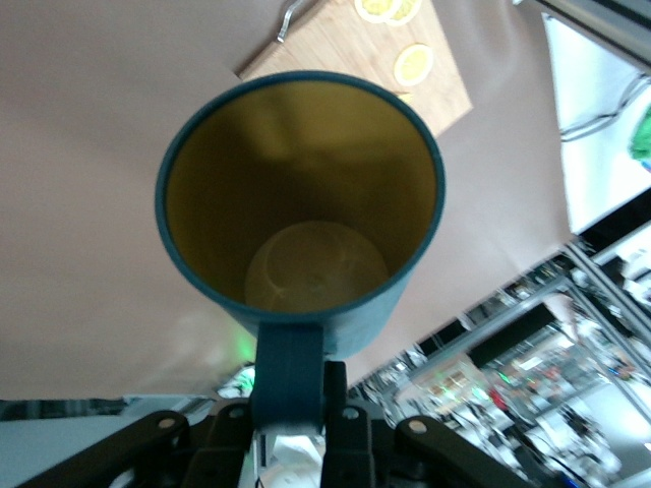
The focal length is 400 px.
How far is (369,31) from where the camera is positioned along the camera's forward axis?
0.49 metres

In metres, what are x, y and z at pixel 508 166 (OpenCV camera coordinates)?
(0.410, -0.188, 0.896)

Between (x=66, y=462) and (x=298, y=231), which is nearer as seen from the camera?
(x=66, y=462)

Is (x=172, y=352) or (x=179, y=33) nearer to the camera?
(x=179, y=33)

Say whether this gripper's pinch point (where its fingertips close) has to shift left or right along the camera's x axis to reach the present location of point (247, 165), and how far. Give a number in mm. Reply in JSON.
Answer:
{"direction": "left", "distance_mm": 20}

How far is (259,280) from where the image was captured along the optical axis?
0.19 m

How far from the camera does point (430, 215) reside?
113 millimetres

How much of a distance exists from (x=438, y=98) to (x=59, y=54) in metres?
0.51

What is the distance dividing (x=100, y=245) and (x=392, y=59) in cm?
50.4

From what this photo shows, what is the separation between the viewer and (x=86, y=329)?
728 mm

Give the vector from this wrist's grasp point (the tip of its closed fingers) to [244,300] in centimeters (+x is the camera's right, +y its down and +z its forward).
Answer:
(-2.9, -3.8, 2.0)

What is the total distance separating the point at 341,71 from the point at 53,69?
12.78 inches

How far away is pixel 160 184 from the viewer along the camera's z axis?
0.11 metres

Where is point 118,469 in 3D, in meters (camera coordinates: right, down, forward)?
(-0.050, 0.052, 0.093)

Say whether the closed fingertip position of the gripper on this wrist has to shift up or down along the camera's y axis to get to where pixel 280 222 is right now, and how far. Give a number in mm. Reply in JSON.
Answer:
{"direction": "up", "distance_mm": 75}

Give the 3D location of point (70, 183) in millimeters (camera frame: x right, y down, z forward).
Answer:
(-328, -83, 498)

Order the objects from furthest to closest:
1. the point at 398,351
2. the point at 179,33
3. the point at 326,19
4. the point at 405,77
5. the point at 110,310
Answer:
the point at 398,351, the point at 110,310, the point at 405,77, the point at 326,19, the point at 179,33

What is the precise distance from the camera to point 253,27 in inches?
17.62

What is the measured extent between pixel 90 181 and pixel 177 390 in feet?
2.51

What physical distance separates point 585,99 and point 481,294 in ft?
2.87

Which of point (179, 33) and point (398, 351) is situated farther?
point (398, 351)

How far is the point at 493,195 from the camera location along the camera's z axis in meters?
0.97

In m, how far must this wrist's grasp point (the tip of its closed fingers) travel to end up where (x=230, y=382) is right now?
1.08

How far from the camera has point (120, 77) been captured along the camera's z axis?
1.408ft

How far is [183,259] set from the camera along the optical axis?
4.25 inches

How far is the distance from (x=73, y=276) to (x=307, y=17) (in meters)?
0.52

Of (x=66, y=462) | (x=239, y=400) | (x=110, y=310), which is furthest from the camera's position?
(x=110, y=310)
